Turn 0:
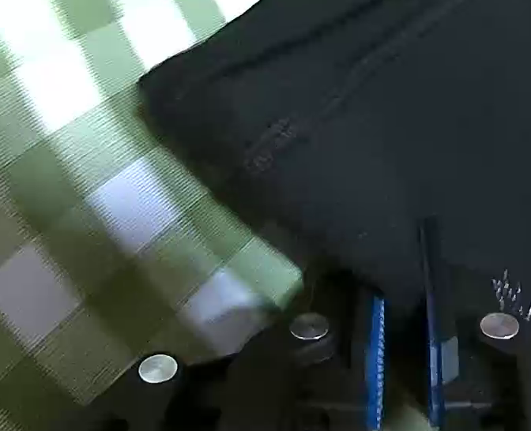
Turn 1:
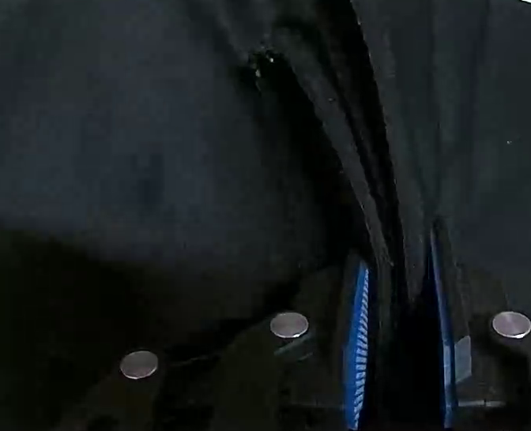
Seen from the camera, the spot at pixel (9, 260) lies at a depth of 10 cm.
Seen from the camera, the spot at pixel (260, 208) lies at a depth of 13 cm.
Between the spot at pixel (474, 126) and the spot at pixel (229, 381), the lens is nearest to the spot at pixel (229, 381).
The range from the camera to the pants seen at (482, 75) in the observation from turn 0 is 13 cm.
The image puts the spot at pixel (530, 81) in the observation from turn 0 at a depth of 14 cm.
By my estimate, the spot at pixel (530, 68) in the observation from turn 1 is 19 cm from the camera.
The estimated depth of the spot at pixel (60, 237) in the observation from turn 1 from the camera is 11 cm.
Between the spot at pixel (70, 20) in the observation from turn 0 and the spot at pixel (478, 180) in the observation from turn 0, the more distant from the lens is the spot at pixel (478, 180) in the observation from turn 0.
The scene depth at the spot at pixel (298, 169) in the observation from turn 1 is 14 cm.
